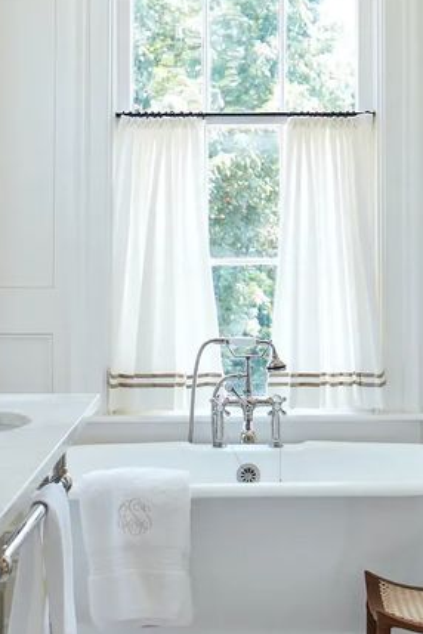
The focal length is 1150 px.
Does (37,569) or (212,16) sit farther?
(212,16)

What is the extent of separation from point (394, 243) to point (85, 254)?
1.05 meters

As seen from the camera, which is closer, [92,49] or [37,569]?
[37,569]

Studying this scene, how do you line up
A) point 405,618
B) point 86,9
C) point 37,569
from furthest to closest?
point 86,9, point 405,618, point 37,569

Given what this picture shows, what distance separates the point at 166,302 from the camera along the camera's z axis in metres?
3.92

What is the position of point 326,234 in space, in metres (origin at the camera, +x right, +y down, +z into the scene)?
(0.39, -0.28, 3.90)

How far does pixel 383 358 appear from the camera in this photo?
3920 mm

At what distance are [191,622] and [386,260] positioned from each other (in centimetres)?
140

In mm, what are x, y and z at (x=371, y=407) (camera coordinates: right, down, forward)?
(541, 302, 3912)

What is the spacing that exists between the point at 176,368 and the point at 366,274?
0.72m

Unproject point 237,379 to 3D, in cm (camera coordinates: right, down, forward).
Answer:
(9, 21, 389)

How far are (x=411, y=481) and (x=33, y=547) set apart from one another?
1410 mm

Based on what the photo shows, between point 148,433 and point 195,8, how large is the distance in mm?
1482

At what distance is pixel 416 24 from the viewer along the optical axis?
381 centimetres

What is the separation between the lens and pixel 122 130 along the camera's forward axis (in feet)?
12.8

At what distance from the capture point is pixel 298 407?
3.93 meters

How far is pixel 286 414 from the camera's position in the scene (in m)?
3.87

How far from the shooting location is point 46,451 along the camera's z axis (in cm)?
203

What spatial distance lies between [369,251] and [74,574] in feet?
4.77

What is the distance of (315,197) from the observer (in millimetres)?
3894

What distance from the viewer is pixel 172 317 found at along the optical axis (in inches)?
154

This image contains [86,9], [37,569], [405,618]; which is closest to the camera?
[37,569]

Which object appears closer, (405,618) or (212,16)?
(405,618)
